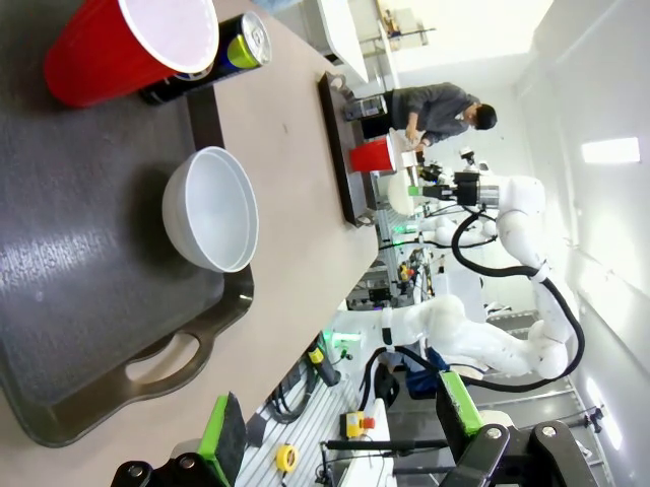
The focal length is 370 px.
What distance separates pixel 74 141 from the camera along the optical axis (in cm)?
23.1

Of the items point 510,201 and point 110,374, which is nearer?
point 110,374

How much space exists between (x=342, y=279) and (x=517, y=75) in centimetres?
483.4

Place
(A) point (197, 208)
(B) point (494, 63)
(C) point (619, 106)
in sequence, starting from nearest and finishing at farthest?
(A) point (197, 208) < (C) point (619, 106) < (B) point (494, 63)

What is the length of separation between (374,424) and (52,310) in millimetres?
1136

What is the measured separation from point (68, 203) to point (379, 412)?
1292 mm

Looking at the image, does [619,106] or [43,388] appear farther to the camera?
[619,106]

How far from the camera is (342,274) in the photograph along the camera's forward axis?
0.810 metres

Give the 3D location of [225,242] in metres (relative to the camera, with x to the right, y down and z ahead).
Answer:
(-0.091, -0.009, 0.363)

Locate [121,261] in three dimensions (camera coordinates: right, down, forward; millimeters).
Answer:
(-159, 8, 271)

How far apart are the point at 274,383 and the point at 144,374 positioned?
22.6 cm

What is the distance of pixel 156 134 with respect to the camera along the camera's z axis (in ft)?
1.059

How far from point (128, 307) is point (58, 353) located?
7.8 centimetres

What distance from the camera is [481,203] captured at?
800 mm

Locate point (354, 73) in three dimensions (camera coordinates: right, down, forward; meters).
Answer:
(0.162, -0.757, 1.440)

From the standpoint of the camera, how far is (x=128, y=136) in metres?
0.287

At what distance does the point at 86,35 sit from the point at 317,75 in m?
0.772

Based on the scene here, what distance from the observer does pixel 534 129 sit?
162.53 inches

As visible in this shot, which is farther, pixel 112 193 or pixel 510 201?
pixel 510 201

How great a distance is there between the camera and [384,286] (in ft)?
9.143

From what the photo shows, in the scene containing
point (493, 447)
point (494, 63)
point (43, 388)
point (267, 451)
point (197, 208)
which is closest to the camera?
point (493, 447)

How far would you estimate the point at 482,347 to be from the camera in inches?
35.51

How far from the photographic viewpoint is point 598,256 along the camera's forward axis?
3.042 metres
